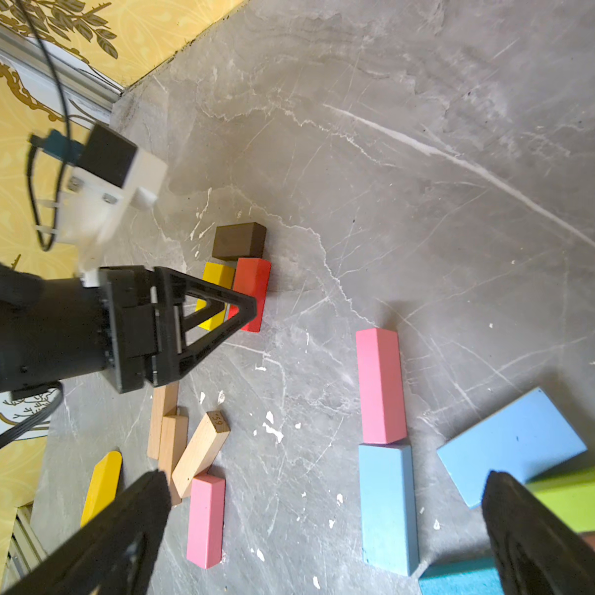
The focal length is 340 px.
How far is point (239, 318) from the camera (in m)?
0.25
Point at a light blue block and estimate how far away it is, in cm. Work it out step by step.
Location: (524, 439)
Edge pixels: (453, 480), (563, 417)
Size in the image = √((563 − 453)² + (480 − 417)²) = 127 px
Actual size ≈ 5.9 cm
Distance = focal length × actual size / size in the image = 340 × 5.9 / 127 = 15.8 cm
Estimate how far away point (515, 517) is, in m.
0.08
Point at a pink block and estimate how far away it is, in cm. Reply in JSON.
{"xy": [376, 341], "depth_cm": 19.6}
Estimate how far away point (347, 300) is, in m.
0.25
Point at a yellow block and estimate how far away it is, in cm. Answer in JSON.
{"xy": [101, 492], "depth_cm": 37.7}
